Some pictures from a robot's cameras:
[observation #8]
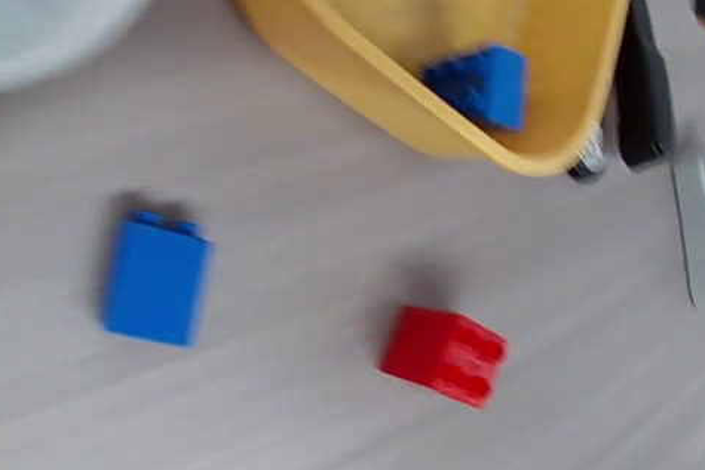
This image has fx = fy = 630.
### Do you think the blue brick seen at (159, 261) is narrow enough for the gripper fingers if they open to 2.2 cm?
no

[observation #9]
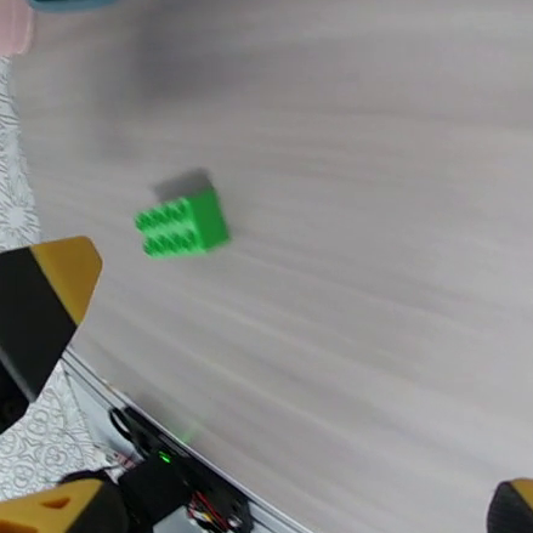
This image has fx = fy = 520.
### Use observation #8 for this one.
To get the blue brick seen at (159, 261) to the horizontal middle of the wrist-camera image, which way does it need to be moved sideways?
right

